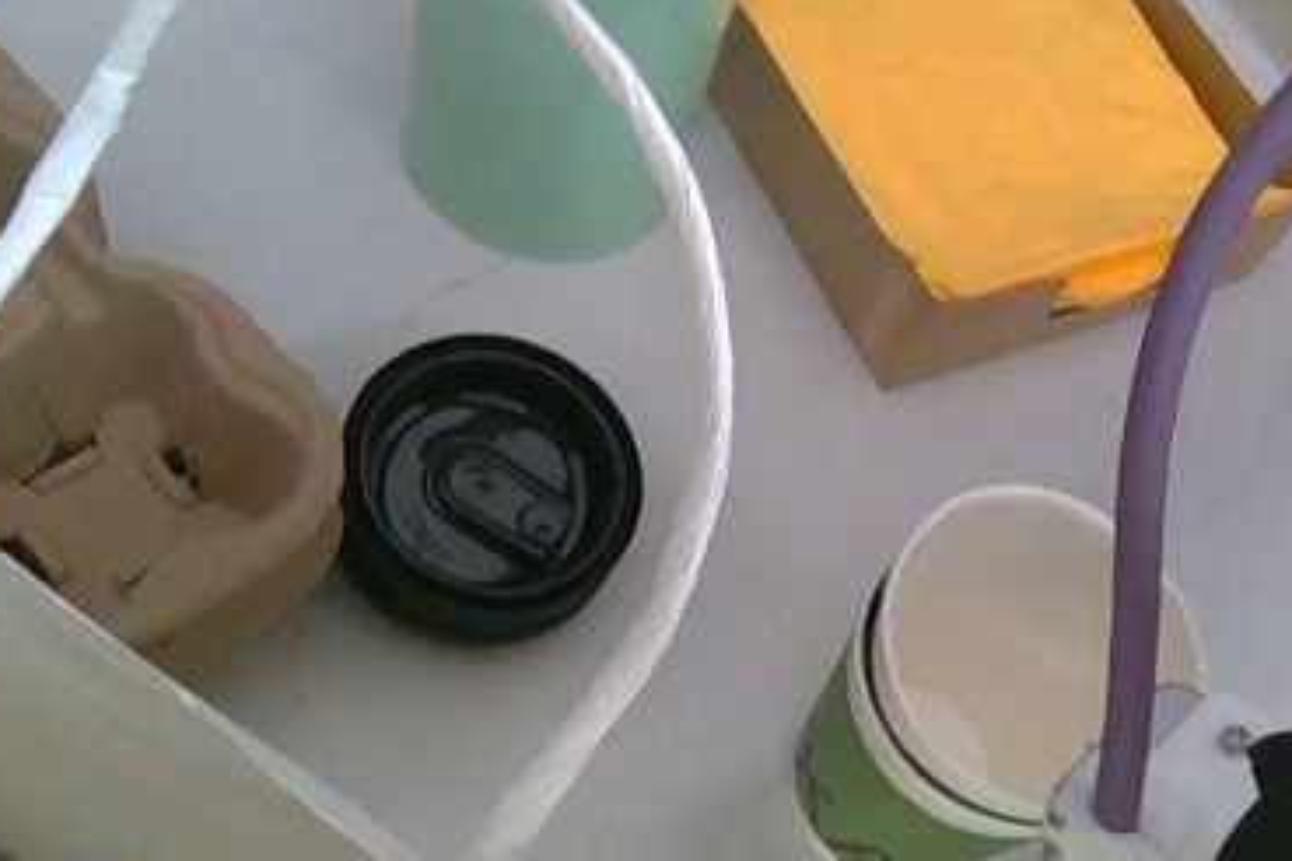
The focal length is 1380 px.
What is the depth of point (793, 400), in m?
0.512
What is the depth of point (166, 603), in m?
0.325
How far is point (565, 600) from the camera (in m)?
0.406
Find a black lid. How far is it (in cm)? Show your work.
Position in the image: (491, 477)
Edge pixels: (488, 642), (497, 337)
Apparent size = √((497 - 488)² + (642 - 337)²) = 305 px
Actual size ≈ 9.3 cm
Distance = focal length × actual size / apparent size = 1380 × 9.3 / 305 = 42.1 cm
